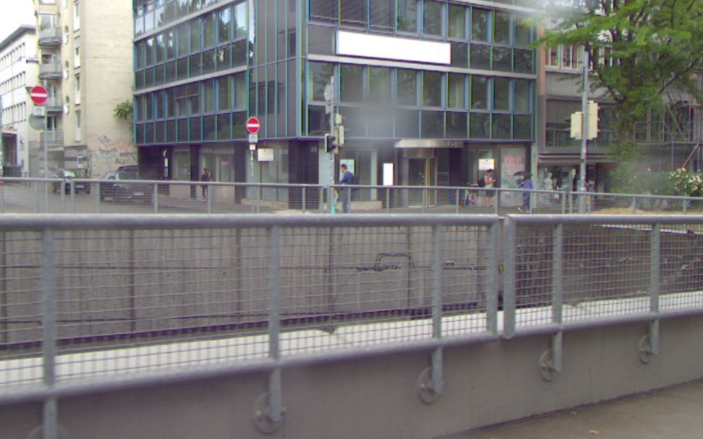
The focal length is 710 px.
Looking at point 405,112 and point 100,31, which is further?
point 100,31

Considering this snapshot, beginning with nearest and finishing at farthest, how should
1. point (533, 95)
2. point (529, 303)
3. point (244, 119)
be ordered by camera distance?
point (529, 303) → point (244, 119) → point (533, 95)

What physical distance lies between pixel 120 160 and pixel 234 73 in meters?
24.3

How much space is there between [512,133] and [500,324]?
20800 millimetres

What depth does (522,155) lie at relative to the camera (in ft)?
122

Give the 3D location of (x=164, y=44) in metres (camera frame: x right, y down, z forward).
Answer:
(-10.28, -9.33, 37.62)

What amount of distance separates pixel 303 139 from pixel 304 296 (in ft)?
51.9

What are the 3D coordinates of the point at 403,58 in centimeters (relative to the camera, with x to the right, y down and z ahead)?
(214, -666, 3069)

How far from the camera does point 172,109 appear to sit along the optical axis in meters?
36.5

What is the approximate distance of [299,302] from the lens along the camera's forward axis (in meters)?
13.1

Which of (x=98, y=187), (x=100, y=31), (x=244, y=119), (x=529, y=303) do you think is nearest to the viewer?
(x=529, y=303)

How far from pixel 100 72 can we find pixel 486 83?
30.5 meters

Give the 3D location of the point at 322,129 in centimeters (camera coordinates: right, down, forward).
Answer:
(-98, -289, 2373)

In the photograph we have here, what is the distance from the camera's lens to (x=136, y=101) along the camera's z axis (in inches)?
1641

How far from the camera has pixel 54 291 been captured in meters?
10.2

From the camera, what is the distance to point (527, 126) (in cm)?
3683

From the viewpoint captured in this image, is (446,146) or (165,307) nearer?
(165,307)

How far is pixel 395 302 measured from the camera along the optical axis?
48.1 ft

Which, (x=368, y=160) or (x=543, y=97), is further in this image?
(x=543, y=97)

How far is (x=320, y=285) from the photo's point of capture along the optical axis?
1348 centimetres

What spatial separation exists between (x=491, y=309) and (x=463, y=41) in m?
19.7

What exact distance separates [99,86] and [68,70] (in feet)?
13.9

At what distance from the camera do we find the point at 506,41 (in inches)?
1393
